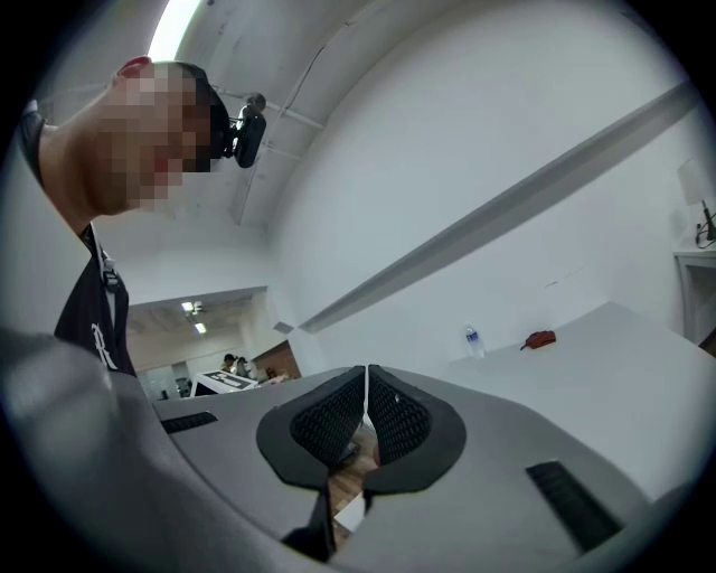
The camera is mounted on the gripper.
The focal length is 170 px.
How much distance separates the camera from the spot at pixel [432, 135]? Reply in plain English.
Roughly 64.9 cm.
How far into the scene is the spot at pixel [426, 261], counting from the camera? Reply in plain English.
About 90.6 cm from the camera.
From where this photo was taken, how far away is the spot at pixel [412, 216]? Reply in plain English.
79.3 cm from the camera.
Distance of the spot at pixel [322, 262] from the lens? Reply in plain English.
Around 130.9 cm.
